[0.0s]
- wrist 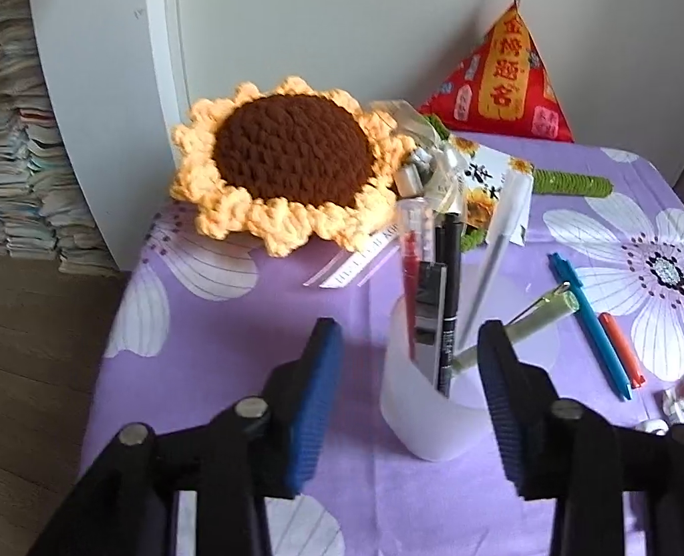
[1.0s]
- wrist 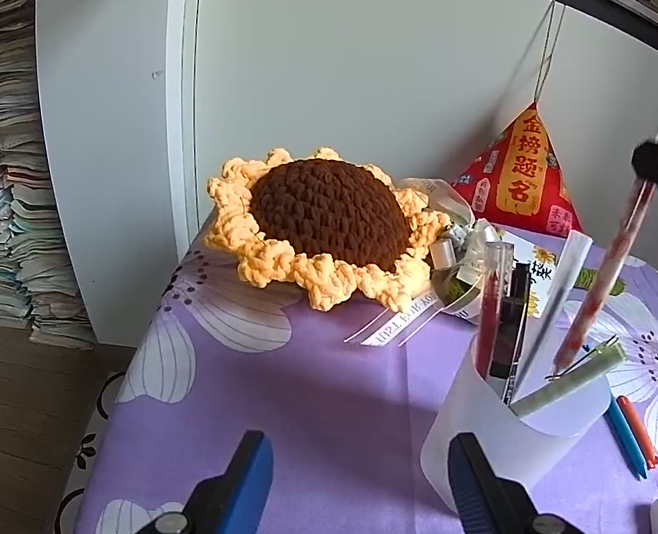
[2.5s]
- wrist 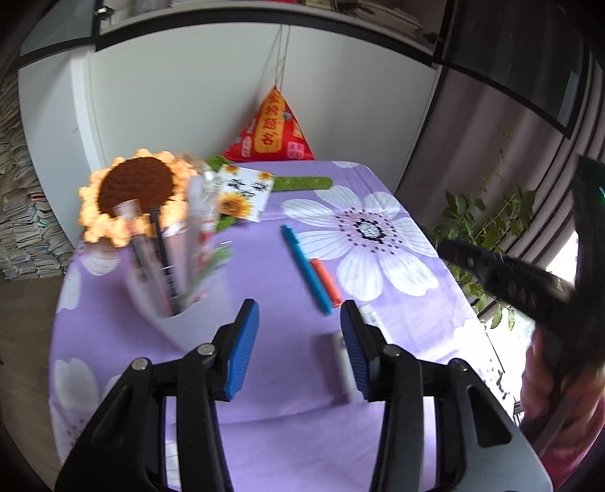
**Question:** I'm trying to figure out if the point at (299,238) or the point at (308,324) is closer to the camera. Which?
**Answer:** The point at (308,324).

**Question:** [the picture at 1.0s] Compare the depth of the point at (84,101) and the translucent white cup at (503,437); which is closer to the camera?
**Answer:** The translucent white cup at (503,437).

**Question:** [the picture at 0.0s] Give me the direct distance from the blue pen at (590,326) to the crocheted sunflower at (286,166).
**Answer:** 25.9 cm.

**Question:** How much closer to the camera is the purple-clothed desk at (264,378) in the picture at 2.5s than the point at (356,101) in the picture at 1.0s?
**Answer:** 41.8 cm.

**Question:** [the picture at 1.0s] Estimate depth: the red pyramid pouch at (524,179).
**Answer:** 52.6 cm.

